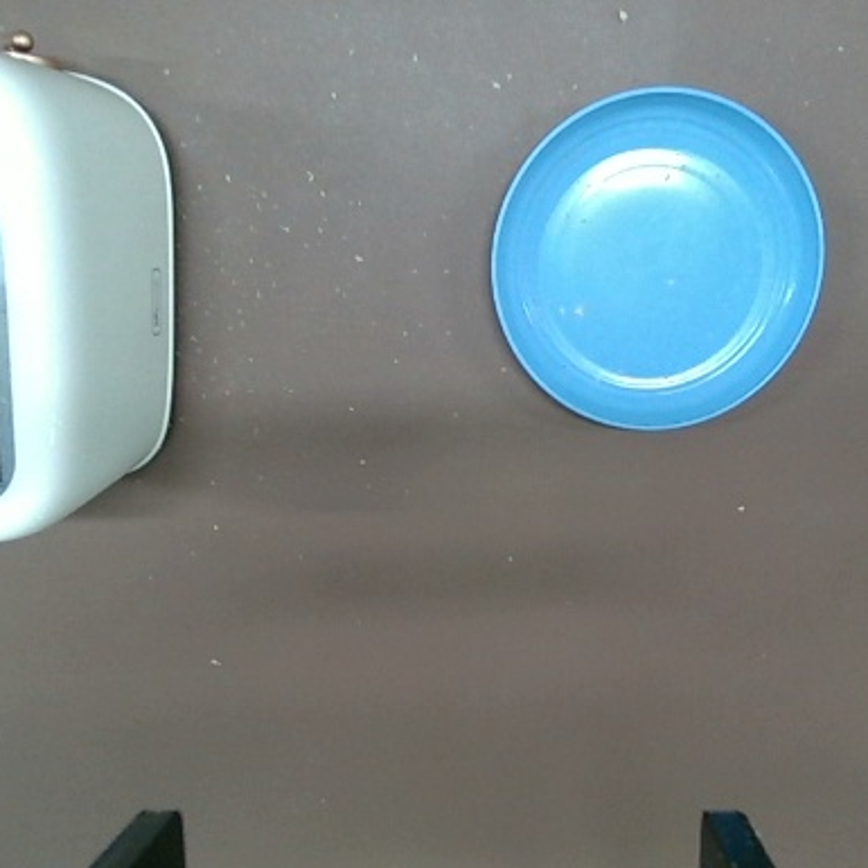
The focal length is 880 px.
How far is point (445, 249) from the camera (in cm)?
53.1
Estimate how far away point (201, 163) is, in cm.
50.9
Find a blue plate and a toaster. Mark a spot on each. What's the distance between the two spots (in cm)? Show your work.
Blue plate: at (661, 231), depth ≈ 52.7 cm
Toaster: at (14, 183), depth ≈ 36.1 cm
Offset in the image plane ≈ 30.1 cm
Depth offset = 52.7 - 36.1 = 16.6 cm
Distance = √(offset in the image plane² + depth offset²) = √(30.1² + 16.6²) = 34.4 cm
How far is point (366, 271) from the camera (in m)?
0.533
